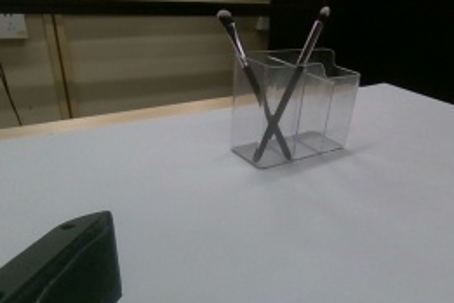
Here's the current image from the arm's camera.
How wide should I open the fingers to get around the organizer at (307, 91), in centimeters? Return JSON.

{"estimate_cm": 13.1}

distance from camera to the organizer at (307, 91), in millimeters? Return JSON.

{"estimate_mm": 358}

